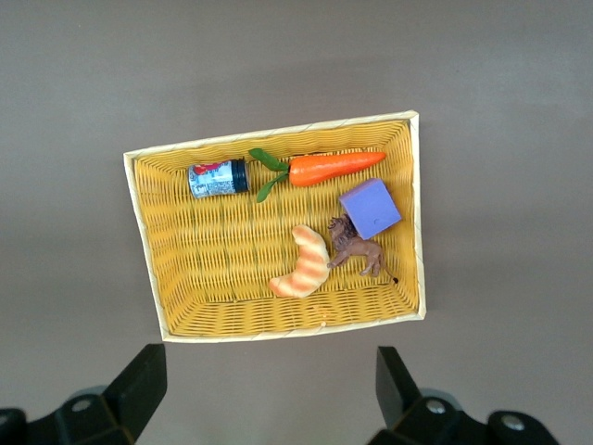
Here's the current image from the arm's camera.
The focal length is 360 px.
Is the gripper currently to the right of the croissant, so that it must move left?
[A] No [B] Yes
[A] No
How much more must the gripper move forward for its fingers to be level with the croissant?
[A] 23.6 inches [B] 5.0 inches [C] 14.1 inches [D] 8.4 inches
[C] 14.1 inches
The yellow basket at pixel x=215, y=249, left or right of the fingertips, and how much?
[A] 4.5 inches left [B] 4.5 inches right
[A] 4.5 inches left
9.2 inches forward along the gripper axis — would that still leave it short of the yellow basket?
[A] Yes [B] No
[A] Yes
